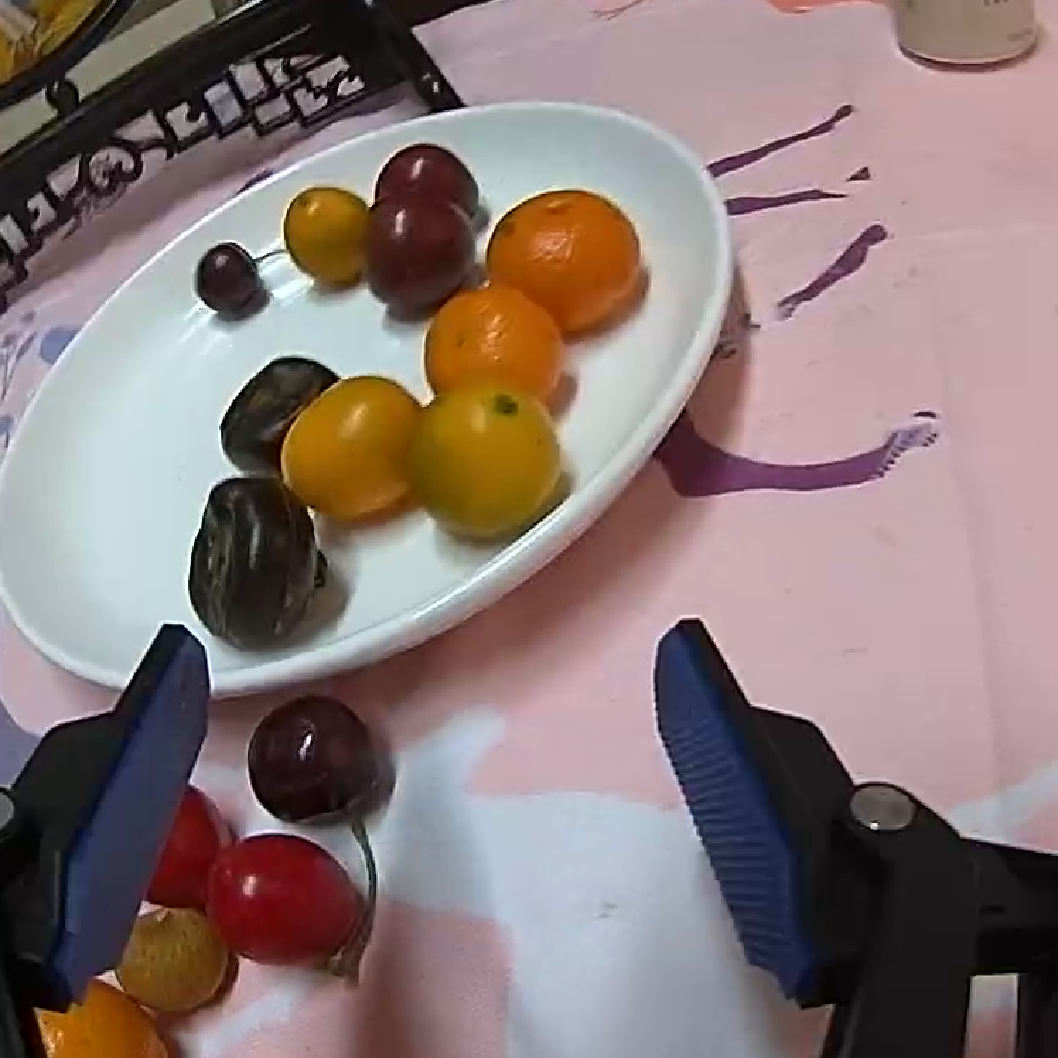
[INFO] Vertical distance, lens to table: 16 centimetres
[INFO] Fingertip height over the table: 6 centimetres
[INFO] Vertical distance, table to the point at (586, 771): 0 centimetres
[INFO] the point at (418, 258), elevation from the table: 3 centimetres
